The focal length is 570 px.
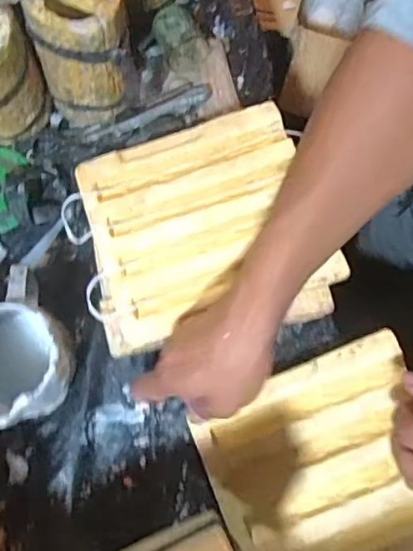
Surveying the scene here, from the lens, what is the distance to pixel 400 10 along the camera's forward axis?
0.342 m

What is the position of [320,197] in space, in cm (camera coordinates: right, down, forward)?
(7.6, -5.4, 38.6)

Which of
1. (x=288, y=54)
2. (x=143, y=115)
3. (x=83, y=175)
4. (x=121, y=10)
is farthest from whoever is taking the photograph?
(x=288, y=54)

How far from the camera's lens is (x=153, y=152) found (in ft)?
1.768

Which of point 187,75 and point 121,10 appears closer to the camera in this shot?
point 121,10

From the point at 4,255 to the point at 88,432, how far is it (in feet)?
0.644

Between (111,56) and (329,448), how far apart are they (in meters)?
0.406

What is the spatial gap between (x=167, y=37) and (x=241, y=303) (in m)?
0.357

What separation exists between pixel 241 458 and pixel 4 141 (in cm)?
40.2

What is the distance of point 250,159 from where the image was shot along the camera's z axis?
54.1 cm

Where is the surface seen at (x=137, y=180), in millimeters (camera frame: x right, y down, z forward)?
(-67, -92, 536)

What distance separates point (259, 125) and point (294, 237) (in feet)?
0.630

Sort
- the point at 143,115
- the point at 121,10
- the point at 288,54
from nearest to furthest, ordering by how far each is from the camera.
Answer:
the point at 121,10 → the point at 143,115 → the point at 288,54

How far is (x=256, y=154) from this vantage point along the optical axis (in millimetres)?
542

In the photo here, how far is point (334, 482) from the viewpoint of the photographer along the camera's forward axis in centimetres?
54.8

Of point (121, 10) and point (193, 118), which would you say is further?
point (193, 118)

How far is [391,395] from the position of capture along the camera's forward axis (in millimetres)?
554

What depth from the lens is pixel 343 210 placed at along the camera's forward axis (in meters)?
0.392

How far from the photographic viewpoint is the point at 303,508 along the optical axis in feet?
1.781

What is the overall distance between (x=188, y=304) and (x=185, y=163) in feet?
0.445

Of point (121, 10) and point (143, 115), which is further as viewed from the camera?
point (143, 115)

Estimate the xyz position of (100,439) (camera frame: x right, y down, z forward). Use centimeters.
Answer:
(-10.3, 15.4, 56.6)

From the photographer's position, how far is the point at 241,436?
0.544 metres
